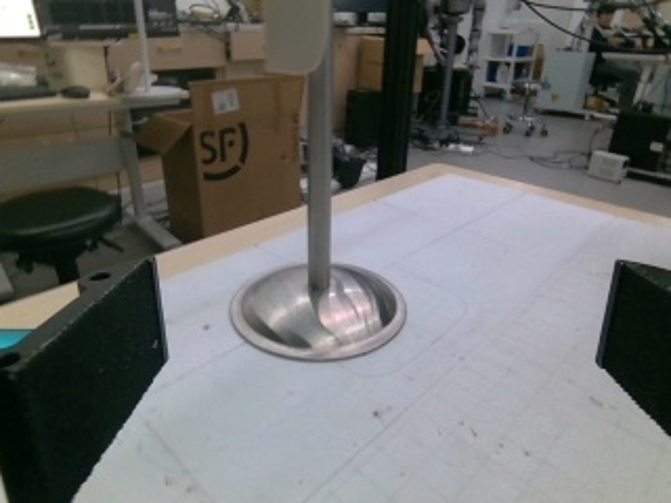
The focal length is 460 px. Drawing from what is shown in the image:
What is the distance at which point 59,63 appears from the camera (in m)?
1.495

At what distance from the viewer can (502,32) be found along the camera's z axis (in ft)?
16.358

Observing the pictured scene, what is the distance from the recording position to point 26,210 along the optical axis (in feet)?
3.670

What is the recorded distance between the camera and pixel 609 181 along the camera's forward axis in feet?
9.349

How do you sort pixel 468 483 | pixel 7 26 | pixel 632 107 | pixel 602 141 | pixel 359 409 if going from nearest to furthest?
pixel 468 483 → pixel 359 409 → pixel 7 26 → pixel 632 107 → pixel 602 141

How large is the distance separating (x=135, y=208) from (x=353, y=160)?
47.68 inches

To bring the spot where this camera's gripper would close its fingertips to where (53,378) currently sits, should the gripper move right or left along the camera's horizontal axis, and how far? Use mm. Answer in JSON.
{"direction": "left", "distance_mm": 47}

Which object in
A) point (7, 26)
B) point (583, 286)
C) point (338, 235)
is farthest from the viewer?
point (7, 26)

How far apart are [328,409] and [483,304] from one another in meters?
0.185

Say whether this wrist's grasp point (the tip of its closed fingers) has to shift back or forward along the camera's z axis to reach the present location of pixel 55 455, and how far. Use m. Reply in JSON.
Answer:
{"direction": "back", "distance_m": 0.054}

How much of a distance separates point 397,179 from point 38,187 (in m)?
1.810

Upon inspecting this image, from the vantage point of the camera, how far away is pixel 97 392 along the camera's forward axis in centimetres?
6.9

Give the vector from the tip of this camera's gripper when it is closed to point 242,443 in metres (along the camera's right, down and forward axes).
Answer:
(-0.064, 0.104, 0.150)

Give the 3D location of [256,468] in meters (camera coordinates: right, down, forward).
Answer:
(-0.043, 0.119, 0.249)

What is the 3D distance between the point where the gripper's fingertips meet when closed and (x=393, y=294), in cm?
29.9

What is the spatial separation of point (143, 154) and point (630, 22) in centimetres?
475.1

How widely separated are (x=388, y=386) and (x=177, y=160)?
66.27 inches

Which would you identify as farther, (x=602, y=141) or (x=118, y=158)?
(x=602, y=141)

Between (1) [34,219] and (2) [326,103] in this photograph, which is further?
(1) [34,219]

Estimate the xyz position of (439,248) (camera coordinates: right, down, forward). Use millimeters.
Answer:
(115, -4, 506)

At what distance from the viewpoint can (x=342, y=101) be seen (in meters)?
3.518

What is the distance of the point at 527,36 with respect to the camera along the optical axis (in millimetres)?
5080

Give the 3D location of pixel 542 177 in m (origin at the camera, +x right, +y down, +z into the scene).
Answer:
(1.312, -0.473, 2.880)

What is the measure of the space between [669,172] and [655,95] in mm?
523

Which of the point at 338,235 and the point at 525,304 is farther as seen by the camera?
the point at 338,235

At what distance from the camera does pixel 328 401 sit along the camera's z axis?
29.6 centimetres

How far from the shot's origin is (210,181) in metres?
1.763
